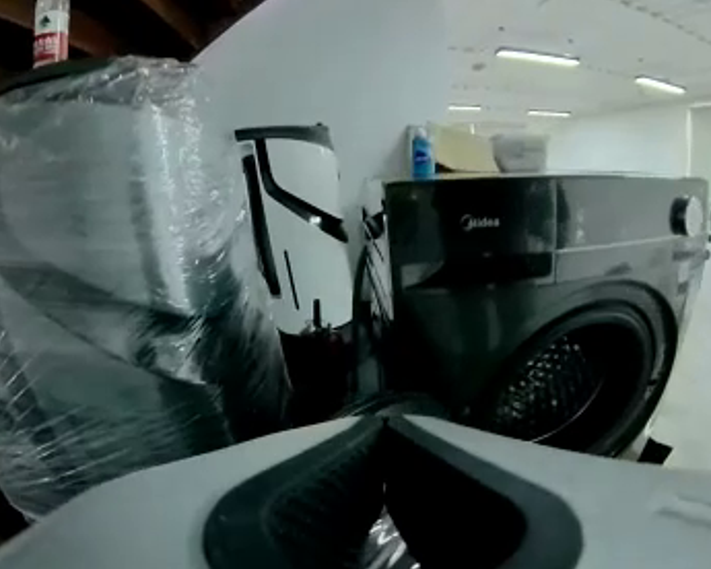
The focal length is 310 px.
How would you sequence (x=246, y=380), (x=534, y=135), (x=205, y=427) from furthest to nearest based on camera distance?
1. (x=534, y=135)
2. (x=246, y=380)
3. (x=205, y=427)

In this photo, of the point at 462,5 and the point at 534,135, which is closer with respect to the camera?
the point at 534,135

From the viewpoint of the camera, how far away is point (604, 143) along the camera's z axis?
468.0 cm

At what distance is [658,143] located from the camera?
4.009m

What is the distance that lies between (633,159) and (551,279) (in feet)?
21.992

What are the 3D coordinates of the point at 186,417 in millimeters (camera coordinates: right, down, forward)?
(-257, 202, 432)

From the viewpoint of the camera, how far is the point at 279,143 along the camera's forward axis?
3.571 ft

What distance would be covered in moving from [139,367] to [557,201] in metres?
0.593

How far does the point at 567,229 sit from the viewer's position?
32.8 centimetres

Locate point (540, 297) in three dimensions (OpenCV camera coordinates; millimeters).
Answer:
(236, 20, 359)

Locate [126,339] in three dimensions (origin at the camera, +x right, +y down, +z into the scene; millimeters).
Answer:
(-316, 79, 384)

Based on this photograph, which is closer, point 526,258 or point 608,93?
point 526,258

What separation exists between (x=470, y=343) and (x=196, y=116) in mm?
548

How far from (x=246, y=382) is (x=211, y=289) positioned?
187 mm

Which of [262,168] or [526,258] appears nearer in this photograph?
[526,258]

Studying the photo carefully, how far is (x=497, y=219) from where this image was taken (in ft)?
1.080

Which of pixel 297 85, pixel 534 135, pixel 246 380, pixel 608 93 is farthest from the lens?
pixel 608 93

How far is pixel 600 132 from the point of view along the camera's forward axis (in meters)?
4.742

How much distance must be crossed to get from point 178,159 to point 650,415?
0.999 meters

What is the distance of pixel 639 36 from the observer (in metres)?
2.240

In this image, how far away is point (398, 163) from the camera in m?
1.672

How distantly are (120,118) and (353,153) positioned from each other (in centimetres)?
143.1

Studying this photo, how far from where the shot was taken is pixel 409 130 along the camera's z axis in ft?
5.315
